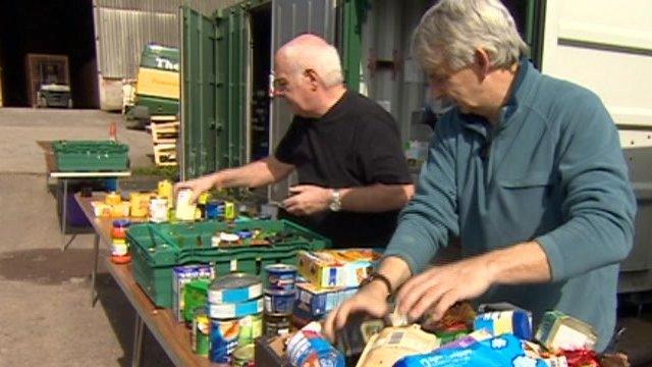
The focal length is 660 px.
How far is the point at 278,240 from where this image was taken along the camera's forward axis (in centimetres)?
255

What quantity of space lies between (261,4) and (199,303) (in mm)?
5725

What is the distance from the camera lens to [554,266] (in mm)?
1356

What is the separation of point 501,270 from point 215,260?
4.10 ft

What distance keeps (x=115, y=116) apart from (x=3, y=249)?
1438 cm

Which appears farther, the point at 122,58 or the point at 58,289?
the point at 122,58

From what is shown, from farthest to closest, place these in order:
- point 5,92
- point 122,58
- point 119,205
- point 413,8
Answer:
point 5,92 → point 122,58 → point 413,8 → point 119,205

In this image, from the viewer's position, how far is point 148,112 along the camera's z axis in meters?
16.5

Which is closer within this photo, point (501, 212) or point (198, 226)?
point (501, 212)

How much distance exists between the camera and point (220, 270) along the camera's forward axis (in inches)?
92.6

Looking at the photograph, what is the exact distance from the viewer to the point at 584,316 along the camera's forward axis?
1.66 meters

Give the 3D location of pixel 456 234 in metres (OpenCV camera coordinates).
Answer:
(0.37, 0.14, 1.84)

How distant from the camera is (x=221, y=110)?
356 inches

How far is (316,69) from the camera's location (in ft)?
8.54

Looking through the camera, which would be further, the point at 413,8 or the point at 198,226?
the point at 413,8

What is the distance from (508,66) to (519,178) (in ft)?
0.91

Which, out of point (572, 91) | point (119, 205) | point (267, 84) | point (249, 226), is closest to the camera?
point (572, 91)

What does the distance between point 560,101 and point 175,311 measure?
1.44m

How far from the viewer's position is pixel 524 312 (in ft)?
4.38

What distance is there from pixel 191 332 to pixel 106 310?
11.1 ft

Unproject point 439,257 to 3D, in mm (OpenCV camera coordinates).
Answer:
(358, 232, 2072)

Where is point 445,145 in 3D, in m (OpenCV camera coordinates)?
(0.34, -0.11, 1.86)

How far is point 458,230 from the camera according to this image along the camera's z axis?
1829mm
